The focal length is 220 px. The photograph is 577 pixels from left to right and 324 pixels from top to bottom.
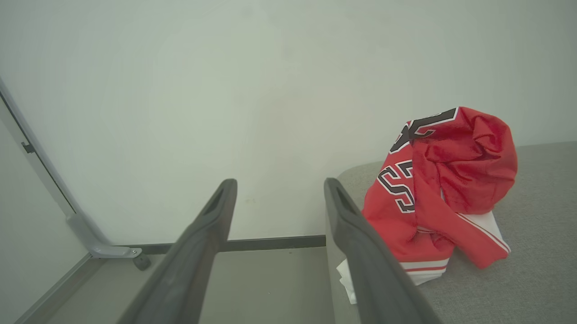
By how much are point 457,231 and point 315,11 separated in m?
0.485

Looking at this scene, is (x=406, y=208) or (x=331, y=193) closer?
(x=331, y=193)

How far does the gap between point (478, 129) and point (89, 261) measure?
1.189 m

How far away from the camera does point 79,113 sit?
0.605 meters

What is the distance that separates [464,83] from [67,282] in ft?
4.380

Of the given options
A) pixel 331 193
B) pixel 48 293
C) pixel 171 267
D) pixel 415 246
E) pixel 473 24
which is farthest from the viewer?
pixel 48 293

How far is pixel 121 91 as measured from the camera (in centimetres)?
56.8

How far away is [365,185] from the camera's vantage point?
0.443 meters

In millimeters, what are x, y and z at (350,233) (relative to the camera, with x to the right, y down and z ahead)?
(23, 21, 84)

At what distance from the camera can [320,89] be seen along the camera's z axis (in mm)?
529

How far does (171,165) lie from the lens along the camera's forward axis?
666mm

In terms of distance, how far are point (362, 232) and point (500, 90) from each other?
663 mm

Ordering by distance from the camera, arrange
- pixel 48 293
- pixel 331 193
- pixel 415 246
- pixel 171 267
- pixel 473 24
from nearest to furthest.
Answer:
pixel 171 267 → pixel 331 193 → pixel 415 246 → pixel 473 24 → pixel 48 293

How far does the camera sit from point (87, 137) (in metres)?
0.640

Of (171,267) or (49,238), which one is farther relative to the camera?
(49,238)

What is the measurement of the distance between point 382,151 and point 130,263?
99.4cm

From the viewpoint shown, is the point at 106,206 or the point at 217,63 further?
the point at 106,206

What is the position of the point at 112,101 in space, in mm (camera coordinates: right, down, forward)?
(-483, -213, 583)

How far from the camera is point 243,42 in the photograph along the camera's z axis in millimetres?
495

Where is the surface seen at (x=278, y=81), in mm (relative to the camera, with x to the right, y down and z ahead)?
(-27, -235, 529)

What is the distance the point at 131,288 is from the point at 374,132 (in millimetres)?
925

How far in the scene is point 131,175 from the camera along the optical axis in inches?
27.36

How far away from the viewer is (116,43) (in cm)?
51.3
